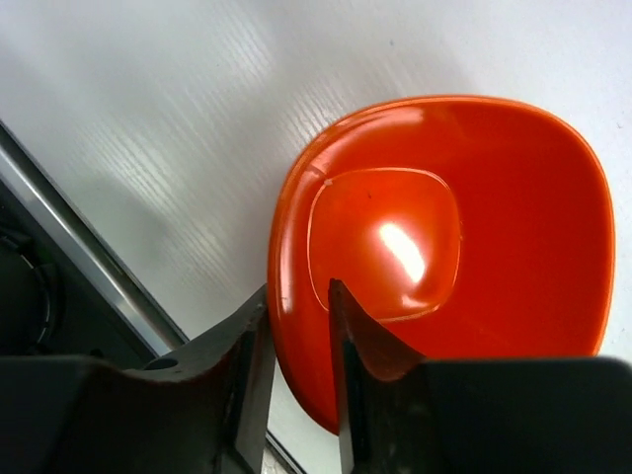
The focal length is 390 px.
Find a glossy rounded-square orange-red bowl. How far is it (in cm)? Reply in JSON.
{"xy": [459, 211], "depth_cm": 18.5}
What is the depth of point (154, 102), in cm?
17.5
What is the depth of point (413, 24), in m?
0.184
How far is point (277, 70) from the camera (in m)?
0.179
